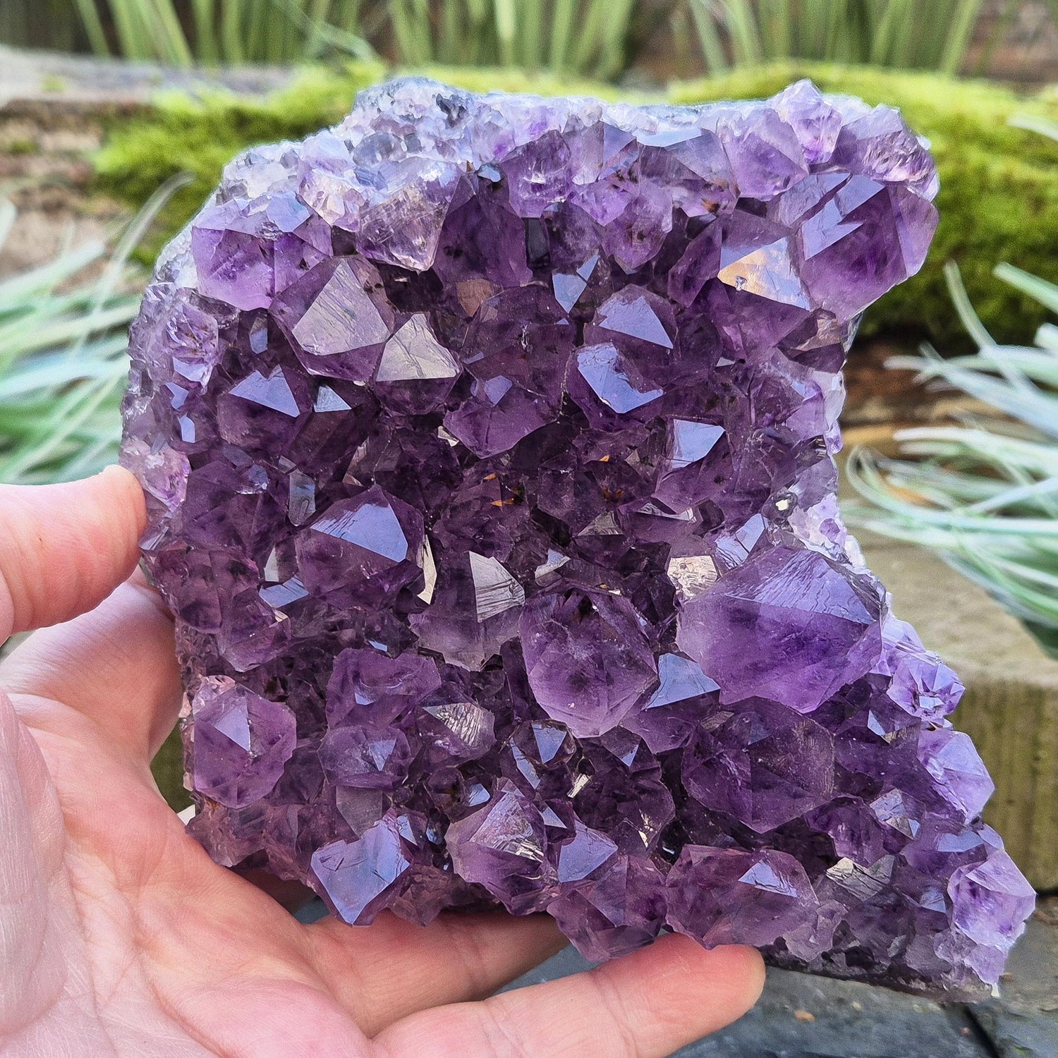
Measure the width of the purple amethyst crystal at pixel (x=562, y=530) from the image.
roughly 5.6 inches

